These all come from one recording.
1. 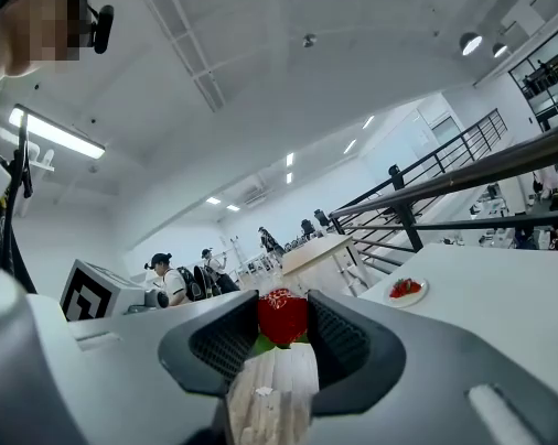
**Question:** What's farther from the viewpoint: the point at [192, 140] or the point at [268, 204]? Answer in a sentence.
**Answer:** The point at [268, 204] is further.

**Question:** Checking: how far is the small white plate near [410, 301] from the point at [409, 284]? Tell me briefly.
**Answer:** Around 0.06 m, point to point.

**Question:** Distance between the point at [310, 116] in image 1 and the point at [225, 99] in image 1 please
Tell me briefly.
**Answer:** Somewhere around 1.47 m.

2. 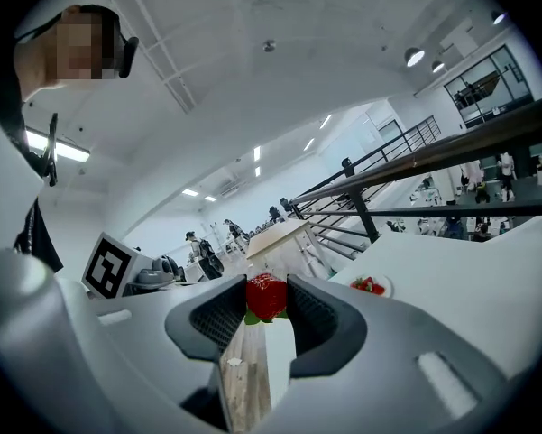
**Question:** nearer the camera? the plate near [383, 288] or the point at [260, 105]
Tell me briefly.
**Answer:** Should be the plate near [383, 288].

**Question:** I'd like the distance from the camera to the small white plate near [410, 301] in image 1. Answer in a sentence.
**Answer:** The camera is 0.40 m from the small white plate near [410, 301] in image 1.

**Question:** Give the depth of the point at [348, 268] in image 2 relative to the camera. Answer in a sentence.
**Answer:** The point at [348, 268] in image 2 sits about 0.45 m away.

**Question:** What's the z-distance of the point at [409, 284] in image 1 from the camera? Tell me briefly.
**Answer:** Maybe 0.44 m.

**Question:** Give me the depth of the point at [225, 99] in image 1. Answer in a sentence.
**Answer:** It's about 2.34 m away.

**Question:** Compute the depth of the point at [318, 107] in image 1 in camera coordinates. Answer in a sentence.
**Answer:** It's 2.36 m away.

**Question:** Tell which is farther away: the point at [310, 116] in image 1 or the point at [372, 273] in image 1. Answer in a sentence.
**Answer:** The point at [310, 116] in image 1 sits farther back.

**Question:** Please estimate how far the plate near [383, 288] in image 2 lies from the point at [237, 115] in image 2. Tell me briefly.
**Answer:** Straight line: 2.79 m.

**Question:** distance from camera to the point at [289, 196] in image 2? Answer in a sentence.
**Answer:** It's roughly 5.85 m from the lens.

